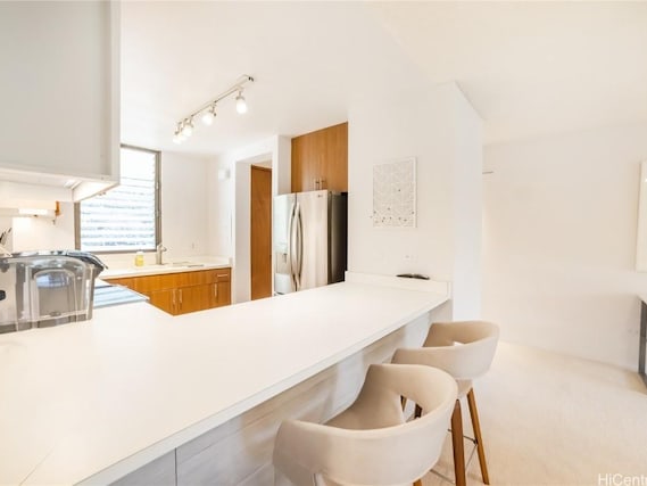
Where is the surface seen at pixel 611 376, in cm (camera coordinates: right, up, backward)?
(270, -125, -274)

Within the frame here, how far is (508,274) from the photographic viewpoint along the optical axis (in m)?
3.56

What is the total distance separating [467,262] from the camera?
2.40m

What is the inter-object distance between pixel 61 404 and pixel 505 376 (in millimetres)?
3239

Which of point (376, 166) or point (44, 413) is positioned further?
point (376, 166)

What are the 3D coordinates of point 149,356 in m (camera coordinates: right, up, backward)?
(-0.58, -0.38, -0.99)

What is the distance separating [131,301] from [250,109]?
6.14 feet

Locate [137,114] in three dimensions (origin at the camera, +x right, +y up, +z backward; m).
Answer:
(-1.74, 1.20, -2.79)

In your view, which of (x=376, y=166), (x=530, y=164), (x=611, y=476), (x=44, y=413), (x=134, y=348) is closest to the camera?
(x=44, y=413)

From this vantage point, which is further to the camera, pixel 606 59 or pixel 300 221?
pixel 300 221

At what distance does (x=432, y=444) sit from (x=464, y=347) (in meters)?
0.58

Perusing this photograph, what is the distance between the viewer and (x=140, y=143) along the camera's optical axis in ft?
12.4

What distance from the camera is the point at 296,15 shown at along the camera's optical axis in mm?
1505

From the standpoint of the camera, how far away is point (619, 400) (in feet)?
7.70

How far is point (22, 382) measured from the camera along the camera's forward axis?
32.4 inches

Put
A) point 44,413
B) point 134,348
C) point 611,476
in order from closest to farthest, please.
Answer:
point 44,413 → point 134,348 → point 611,476

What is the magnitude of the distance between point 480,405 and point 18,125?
2954 mm

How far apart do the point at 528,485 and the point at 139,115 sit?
399cm

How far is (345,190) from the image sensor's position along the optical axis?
299cm

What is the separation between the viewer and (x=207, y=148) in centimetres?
399

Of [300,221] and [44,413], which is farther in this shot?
[300,221]

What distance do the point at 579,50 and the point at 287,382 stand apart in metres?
2.36

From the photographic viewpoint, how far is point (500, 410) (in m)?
2.24
